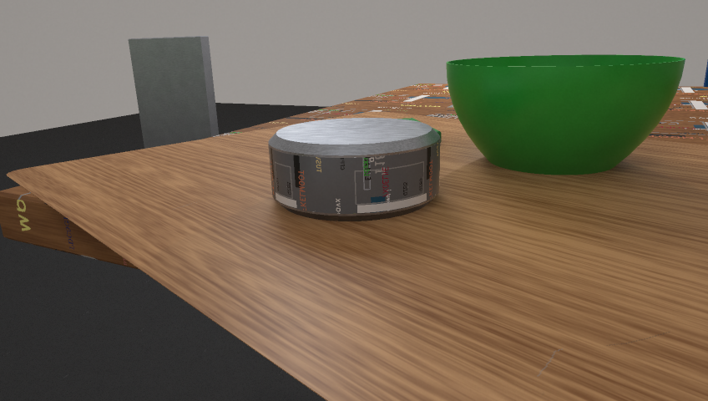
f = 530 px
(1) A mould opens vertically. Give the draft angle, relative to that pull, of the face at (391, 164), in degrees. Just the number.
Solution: 0
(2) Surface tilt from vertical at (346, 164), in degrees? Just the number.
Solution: 0
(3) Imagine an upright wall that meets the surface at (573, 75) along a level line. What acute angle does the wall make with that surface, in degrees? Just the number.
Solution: 3
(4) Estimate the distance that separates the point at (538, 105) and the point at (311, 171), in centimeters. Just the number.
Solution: 12.6
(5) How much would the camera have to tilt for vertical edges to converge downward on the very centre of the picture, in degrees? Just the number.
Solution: 73
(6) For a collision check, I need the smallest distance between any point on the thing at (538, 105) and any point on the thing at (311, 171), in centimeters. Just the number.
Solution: 3.7
